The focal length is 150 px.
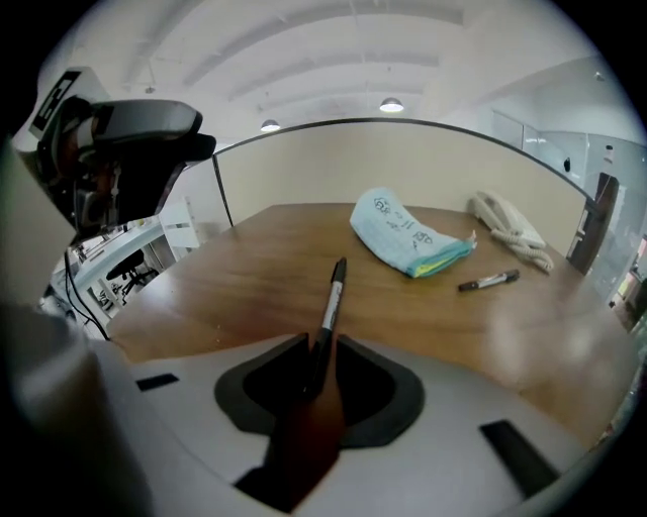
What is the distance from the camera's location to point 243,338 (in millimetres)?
116

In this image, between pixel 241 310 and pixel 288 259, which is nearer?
pixel 241 310

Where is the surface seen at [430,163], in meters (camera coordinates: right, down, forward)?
(0.312, -0.288, 0.360)

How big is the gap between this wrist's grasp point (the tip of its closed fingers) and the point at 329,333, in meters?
0.015

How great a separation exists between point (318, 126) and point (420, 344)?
56.5 centimetres

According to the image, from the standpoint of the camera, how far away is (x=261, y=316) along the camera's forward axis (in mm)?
137

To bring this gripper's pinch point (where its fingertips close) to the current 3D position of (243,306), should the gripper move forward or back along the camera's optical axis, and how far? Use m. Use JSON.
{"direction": "forward", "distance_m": 0.042}

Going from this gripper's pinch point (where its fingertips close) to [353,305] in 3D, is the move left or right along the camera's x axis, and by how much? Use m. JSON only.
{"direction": "right", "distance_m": 0.033}

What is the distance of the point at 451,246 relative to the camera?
17.8 cm

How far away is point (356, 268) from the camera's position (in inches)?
7.51

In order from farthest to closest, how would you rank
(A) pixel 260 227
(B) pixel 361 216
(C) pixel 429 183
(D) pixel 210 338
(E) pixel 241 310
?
(C) pixel 429 183 > (A) pixel 260 227 > (B) pixel 361 216 > (E) pixel 241 310 > (D) pixel 210 338

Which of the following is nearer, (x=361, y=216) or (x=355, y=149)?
(x=361, y=216)

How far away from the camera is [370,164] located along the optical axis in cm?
41.4

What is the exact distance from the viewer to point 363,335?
0.372 feet

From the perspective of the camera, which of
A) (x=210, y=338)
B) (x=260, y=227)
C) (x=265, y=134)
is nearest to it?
(x=210, y=338)

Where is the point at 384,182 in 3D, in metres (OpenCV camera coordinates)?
(0.183, -0.241, 0.432)

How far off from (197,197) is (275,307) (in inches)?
35.27

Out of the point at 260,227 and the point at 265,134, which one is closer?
the point at 260,227

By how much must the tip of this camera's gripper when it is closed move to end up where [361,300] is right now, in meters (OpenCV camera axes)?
(0.042, -0.012, 0.039)

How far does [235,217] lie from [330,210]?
506 millimetres

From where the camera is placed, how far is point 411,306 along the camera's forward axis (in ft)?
0.430

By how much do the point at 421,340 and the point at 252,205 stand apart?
0.698m

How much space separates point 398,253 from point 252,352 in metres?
0.181

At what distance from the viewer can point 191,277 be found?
0.199 metres

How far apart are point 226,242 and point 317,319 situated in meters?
0.284

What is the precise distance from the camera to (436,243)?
188 mm

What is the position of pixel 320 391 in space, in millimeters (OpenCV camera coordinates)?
(-4, 100, 93)
